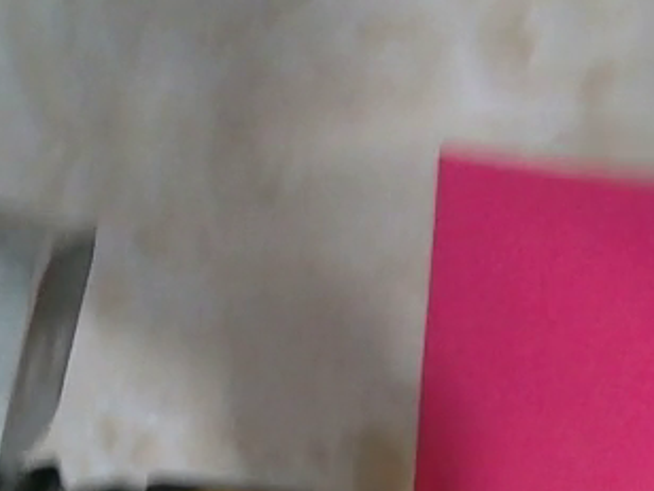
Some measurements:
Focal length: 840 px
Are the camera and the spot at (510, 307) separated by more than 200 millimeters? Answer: No.
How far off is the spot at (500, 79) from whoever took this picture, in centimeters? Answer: Approximately 15.8 centimeters.
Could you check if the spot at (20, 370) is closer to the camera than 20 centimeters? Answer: Yes.
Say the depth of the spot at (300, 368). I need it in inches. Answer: The camera is 8.6 inches from the spot at (300, 368).
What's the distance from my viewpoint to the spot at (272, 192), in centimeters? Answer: Close to 22.1 centimeters.
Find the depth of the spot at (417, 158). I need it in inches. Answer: It's roughly 7.0 inches from the lens.
